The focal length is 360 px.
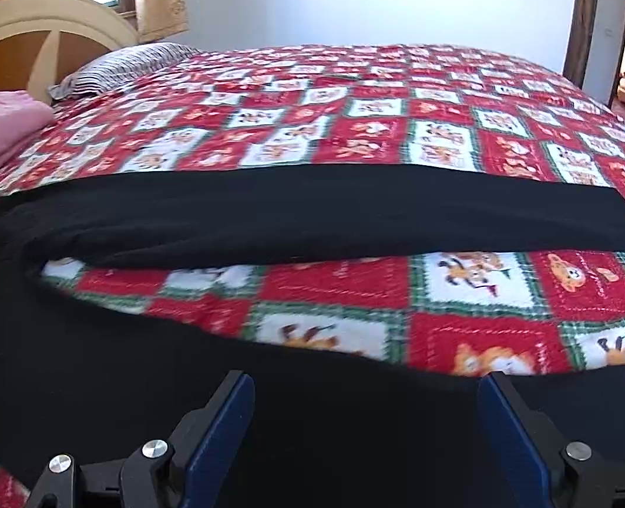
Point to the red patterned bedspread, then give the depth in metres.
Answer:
(419,122), 0.453 metres

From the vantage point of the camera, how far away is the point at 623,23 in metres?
2.222

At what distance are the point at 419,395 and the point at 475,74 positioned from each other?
0.902 m

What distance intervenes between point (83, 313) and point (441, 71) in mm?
886

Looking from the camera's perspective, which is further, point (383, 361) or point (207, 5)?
point (207, 5)

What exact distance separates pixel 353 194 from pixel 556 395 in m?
0.228

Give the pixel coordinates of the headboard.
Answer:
(8,45)

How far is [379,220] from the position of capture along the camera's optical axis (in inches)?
10.74

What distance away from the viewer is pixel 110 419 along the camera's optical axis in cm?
15.9

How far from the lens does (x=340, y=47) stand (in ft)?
3.959

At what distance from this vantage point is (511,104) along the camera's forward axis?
0.555m

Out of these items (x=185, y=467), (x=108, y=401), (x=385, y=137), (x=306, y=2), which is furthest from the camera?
(x=306, y=2)

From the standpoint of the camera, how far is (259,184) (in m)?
0.345

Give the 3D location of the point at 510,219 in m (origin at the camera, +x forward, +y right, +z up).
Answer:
(0.269, 0.164, 0.031)

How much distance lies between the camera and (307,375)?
6.63 inches

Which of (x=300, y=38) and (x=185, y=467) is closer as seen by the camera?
(x=185, y=467)

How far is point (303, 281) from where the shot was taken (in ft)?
0.768

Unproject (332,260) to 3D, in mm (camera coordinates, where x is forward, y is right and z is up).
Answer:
(248, 13, -5)
